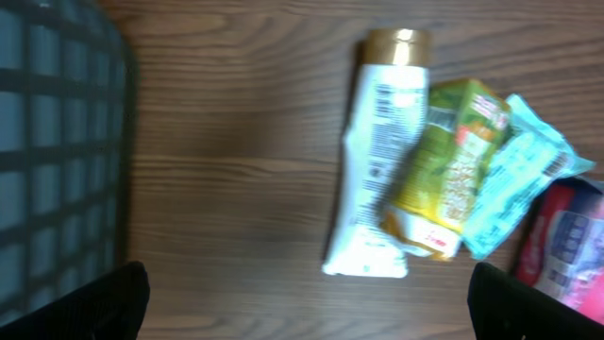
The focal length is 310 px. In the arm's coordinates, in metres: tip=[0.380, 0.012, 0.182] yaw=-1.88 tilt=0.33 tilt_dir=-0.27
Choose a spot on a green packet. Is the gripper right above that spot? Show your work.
Green packet: pixel (428, 209)
Where the gripper would land: (304, 181)
Error right in the image: about 0.087 m
Error up in the image: about -0.007 m
Image right, in the arm's axes = (cos(yaw), sin(yaw)) = (cos(-1.88), sin(-1.88)) = (-0.304, -0.953)
Image up, in the arm's axes = (-sin(yaw), cos(yaw)) = (0.953, -0.304)
Move = error right * image right + error up * image up = 0.087 * (-0.304, -0.953) + (-0.007) * (0.953, -0.304) = (-0.033, -0.081) m
New position = tip + move = (0.380, 0.012) + (-0.033, -0.081) = (0.347, -0.069) m
Distance to move = sqrt((-0.033)^2 + (-0.081)^2) = 0.087 m
Lined up (within 0.02 m)? 0.087 >= 0.02, so no
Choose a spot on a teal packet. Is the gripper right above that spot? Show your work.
Teal packet: pixel (535, 160)
Where the gripper would land: (304, 181)
Error right in the image: about 0.185 m
Error up in the image: about 0.026 m
Image right, in the arm's axes = (cos(yaw), sin(yaw)) = (cos(-1.88), sin(-1.88)) = (-0.304, -0.953)
Image up, in the arm's axes = (-sin(yaw), cos(yaw)) = (0.953, -0.304)
Move = error right * image right + error up * image up = 0.185 * (-0.304, -0.953) + 0.026 * (0.953, -0.304) = (-0.031, -0.184) m
New position = tip + move = (0.380, 0.012) + (-0.031, -0.184) = (0.349, -0.172) m
Distance to move = sqrt((-0.031)^2 + (-0.184)^2) = 0.187 m
Lined up (within 0.02 m)? 0.187 >= 0.02, so no
